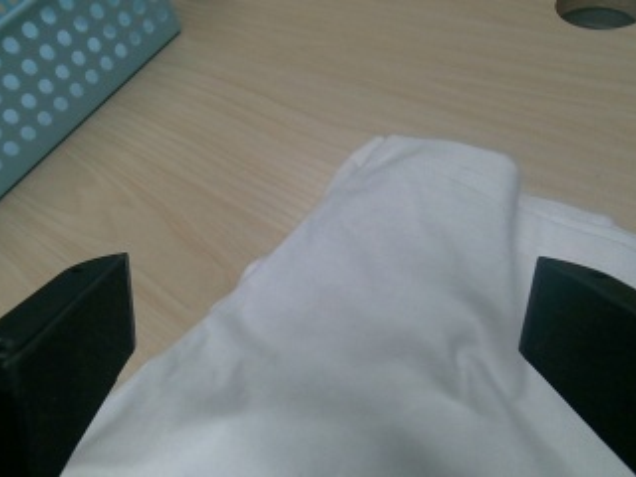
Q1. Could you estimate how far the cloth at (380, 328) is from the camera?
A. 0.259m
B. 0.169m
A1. B. 0.169m

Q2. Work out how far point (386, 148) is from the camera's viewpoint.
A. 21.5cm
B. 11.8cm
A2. A. 21.5cm

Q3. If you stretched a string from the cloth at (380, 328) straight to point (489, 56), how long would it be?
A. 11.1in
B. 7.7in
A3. B. 7.7in

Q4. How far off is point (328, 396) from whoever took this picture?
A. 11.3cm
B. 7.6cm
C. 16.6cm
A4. C. 16.6cm

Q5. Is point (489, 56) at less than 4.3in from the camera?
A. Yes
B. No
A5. B. No

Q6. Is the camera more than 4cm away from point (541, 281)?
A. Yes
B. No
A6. A. Yes

